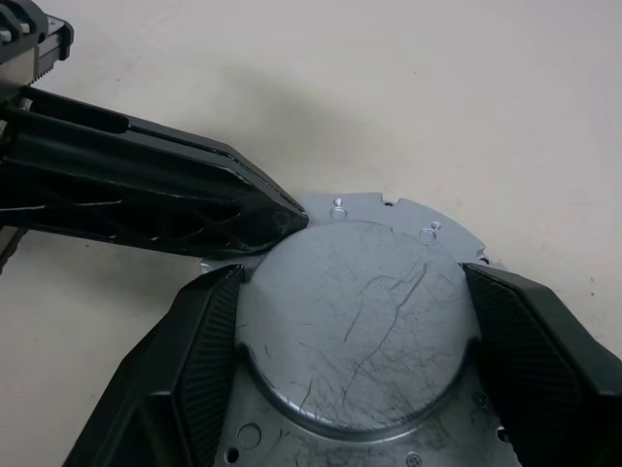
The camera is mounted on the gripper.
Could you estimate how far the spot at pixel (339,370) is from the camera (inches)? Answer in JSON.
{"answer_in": 3.2}
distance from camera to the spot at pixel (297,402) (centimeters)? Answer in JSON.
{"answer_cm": 7.7}
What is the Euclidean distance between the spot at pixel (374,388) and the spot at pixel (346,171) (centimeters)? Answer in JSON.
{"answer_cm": 10.2}
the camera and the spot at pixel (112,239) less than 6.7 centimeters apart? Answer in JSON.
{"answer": false}
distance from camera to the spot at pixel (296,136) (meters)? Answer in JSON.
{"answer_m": 0.172}
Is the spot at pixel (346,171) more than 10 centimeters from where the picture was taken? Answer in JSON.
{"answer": true}
